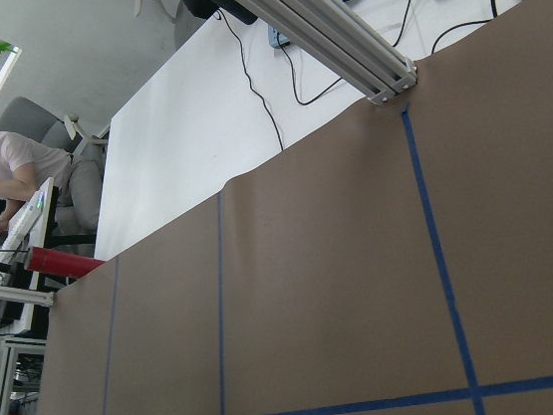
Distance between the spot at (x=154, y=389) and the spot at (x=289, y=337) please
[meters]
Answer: 0.353 meters.
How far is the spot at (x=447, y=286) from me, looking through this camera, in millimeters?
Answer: 488 millimeters.
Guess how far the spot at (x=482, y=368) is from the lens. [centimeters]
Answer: 43.9 centimeters.
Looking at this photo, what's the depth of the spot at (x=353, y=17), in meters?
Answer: 0.507 meters.
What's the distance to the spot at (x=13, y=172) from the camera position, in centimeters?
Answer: 228.1 centimeters.
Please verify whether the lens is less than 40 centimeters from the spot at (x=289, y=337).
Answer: Nope.
